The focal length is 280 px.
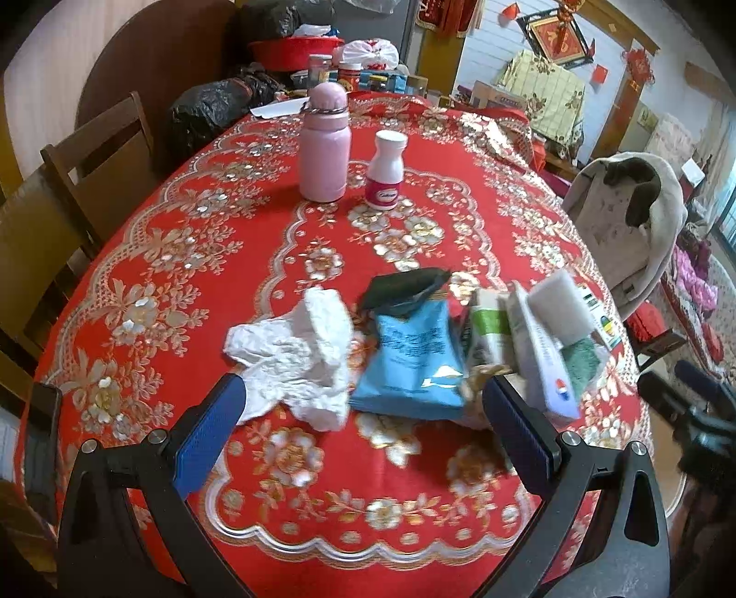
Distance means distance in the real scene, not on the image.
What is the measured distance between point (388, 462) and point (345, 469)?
0.033 m

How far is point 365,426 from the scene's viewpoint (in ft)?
0.697

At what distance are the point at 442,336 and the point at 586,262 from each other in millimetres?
405

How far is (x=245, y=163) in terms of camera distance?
44.8cm

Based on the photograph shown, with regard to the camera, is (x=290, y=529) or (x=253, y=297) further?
(x=253, y=297)

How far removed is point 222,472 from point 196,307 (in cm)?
16.6

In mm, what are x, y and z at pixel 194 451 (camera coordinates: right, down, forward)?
(-52, 46, 67)

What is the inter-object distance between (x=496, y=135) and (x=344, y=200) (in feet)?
1.880

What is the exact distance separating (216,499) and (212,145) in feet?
2.141

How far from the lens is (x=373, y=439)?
0.207 metres

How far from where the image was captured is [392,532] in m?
0.160

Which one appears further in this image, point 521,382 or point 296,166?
point 296,166

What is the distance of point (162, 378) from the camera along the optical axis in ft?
0.678

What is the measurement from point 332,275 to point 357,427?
16.2 centimetres

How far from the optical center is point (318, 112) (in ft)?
0.926

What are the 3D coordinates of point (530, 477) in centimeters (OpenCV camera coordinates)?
(5.2, 5.5, 6.5)

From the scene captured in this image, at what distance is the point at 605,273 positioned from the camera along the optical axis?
70.4 cm

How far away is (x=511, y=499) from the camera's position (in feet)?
0.580

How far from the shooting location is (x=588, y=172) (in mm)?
771

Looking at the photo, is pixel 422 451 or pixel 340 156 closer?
pixel 422 451

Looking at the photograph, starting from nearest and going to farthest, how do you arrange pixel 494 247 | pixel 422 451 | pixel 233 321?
1. pixel 422 451
2. pixel 233 321
3. pixel 494 247

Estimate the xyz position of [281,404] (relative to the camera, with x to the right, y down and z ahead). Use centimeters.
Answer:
(-6.8, 8.5, 21.5)

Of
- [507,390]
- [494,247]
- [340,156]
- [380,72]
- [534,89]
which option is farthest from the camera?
[534,89]
